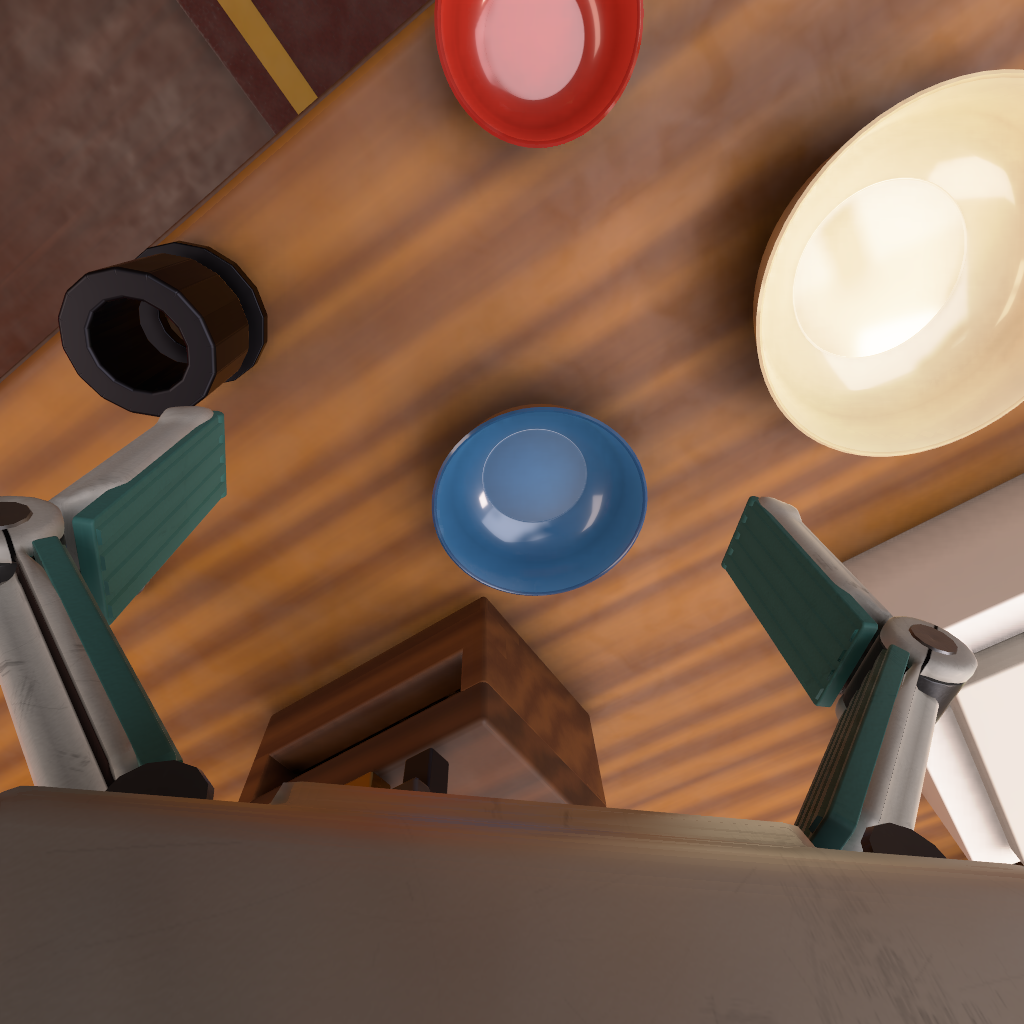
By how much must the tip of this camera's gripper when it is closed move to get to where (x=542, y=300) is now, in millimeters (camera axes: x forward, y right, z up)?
(183, 23, 118)

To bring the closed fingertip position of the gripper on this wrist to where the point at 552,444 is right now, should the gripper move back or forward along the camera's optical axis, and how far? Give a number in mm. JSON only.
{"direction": "forward", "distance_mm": 221}

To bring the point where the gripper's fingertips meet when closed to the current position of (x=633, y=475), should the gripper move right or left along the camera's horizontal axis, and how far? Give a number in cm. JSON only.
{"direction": "right", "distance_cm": 7.9}

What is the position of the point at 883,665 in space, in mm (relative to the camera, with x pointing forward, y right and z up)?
(114, 69, -29)

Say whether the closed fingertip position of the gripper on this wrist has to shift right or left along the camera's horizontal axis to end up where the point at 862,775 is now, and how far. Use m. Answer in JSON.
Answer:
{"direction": "right", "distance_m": 0.056}

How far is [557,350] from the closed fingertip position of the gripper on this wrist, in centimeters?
22.1

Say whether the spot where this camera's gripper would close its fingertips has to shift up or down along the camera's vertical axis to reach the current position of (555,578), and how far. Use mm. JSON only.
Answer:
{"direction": "down", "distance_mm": 50}

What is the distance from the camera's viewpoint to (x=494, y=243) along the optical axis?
33.9 cm

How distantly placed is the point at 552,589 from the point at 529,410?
0.412 ft

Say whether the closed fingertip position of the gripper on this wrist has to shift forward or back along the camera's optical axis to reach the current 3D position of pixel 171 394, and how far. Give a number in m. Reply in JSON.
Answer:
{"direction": "forward", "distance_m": 0.130}

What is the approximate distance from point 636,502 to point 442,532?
0.12 meters

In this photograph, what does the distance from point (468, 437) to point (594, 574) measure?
0.12 meters

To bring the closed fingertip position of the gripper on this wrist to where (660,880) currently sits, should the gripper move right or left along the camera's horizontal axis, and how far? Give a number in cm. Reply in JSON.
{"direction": "right", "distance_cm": 1.7}

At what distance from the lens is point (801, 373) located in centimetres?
36.7

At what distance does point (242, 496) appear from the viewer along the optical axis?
0.41 meters

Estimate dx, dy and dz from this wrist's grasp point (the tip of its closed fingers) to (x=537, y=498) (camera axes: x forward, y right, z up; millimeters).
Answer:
(240, 22, 4)

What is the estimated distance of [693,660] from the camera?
502 millimetres

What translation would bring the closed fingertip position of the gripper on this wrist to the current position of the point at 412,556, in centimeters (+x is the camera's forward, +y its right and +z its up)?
(26.8, -6.7, -3.8)

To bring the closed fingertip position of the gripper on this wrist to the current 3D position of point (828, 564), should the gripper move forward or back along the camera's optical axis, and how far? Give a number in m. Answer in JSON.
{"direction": "back", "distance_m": 0.028}

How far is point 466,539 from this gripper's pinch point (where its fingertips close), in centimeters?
22.9
